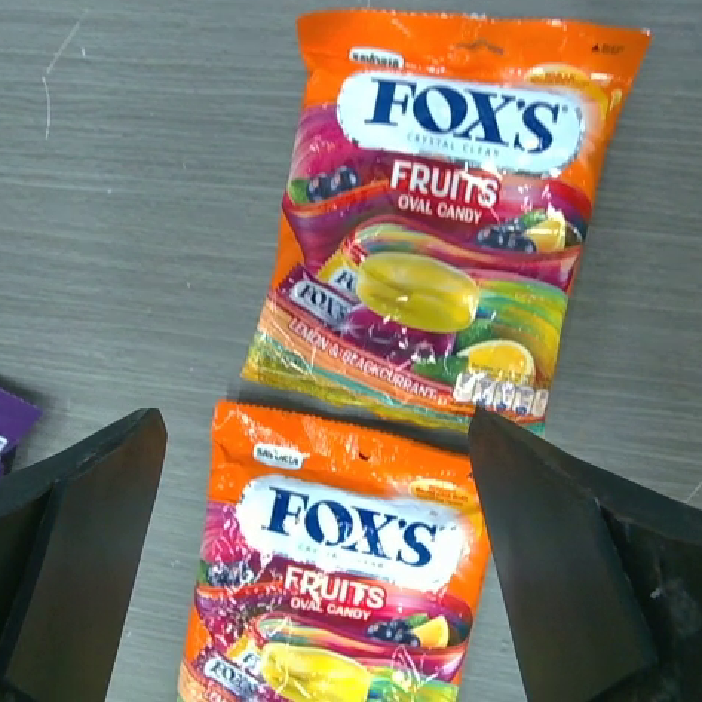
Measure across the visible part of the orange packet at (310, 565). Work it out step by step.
Actual size ≈ 12.7 cm
Endpoints: (202, 551), (481, 589)
Size in pixels = √((481 - 202)² + (589 - 551)²) = 282 px
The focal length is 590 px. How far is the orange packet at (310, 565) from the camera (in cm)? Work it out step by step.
Depth = focal length · actual size / size in pixels = 590 · 12.7 / 282 = 26.6 cm
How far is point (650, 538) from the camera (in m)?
0.069
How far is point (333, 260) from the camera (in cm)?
24.4
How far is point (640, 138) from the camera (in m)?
0.244
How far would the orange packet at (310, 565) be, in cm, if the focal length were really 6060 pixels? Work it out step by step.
Depth = focal length · actual size / size in pixels = 6060 · 12.7 / 282 = 272.9 cm
